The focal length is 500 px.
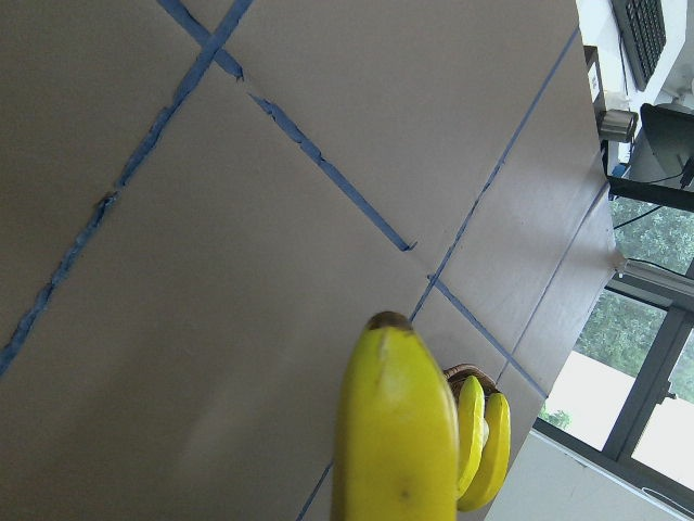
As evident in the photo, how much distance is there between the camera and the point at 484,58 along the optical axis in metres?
0.535

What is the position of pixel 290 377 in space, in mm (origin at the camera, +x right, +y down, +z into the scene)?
(-55, 108, 480)

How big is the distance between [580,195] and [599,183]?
3.59 inches

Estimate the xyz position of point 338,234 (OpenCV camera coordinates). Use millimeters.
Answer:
(-8, -26, 461)

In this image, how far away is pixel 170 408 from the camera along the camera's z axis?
386 millimetres

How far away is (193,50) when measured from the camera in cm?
30.5

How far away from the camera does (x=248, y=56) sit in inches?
13.12

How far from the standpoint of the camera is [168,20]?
28.8cm

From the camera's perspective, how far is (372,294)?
1.758 ft

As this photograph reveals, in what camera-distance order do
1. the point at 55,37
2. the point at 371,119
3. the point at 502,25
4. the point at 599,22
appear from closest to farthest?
the point at 55,37 < the point at 371,119 < the point at 502,25 < the point at 599,22

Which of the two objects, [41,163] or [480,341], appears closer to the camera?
[41,163]

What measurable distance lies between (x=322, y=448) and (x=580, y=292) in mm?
815

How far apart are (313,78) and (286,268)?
0.153 meters

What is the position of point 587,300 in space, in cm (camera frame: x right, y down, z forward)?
(57.4, 8.8, 120.8)

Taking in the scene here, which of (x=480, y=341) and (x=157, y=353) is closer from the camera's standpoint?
(x=157, y=353)

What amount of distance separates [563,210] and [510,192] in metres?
0.237

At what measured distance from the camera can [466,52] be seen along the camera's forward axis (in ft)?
1.671

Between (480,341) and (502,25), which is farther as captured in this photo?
(480,341)

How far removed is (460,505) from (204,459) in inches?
15.56

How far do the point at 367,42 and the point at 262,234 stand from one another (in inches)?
6.92

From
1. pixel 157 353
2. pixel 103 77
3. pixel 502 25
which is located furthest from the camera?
pixel 502 25

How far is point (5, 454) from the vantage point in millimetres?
304

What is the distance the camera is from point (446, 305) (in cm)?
67.0
